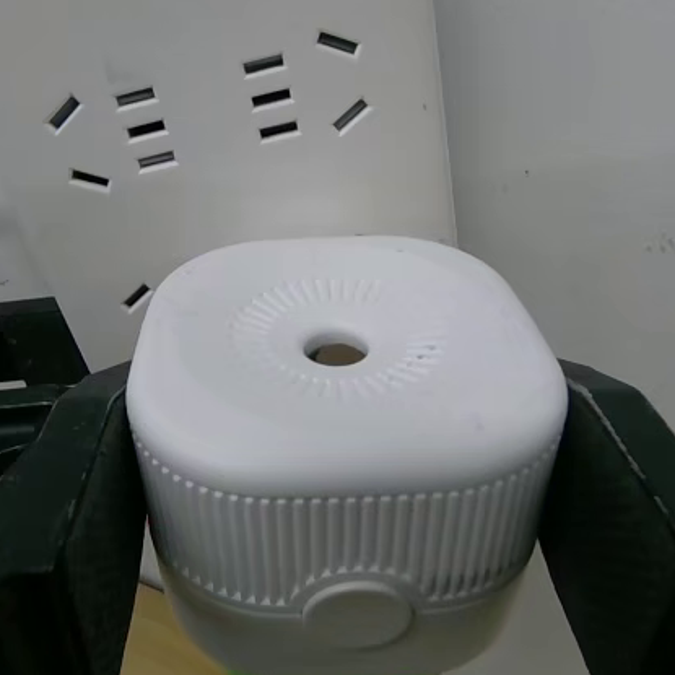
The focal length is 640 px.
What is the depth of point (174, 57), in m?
0.10
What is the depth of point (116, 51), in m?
0.10
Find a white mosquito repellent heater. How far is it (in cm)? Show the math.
Location: (347, 402)
Opposite edges: (142, 469), (555, 447)
Span in pixels = √((555 − 142)² + (469 − 447)²) = 414 px
Real span ≈ 4.7 cm
Depth = focal length × real span / span in pixels = 640 × 4.7 / 414 = 7.3 cm
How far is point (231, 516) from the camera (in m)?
0.07
